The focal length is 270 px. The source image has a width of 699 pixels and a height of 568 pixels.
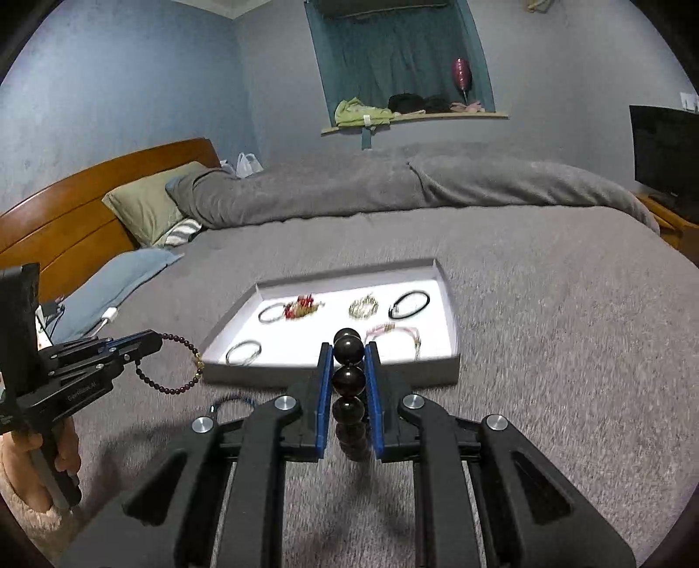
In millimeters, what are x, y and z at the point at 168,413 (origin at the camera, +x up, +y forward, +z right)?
(-146, 237, -206)

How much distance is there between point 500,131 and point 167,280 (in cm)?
242.8

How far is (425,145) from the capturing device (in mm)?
1136

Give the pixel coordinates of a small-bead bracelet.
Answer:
[175, 367]

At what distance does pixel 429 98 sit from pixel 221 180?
6.839 ft

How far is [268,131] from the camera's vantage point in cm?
215.8

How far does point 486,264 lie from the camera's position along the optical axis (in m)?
0.38

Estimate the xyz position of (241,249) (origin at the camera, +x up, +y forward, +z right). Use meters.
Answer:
(0.106, 0.716, -0.295)

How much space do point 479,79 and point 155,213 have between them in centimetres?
248.1

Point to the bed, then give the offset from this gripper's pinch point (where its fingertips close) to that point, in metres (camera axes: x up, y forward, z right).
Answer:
(546, 328), offset (-0.008, 0.103, 0.218)

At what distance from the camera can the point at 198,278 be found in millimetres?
606

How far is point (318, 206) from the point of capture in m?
0.82

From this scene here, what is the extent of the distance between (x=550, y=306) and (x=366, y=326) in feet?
0.76

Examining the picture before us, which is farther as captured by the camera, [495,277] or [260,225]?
[260,225]

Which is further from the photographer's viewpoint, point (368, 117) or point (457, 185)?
point (368, 117)

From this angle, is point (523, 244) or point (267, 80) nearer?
point (523, 244)

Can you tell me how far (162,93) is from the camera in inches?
45.90

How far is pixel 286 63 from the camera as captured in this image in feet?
5.81

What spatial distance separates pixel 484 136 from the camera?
1.75 meters
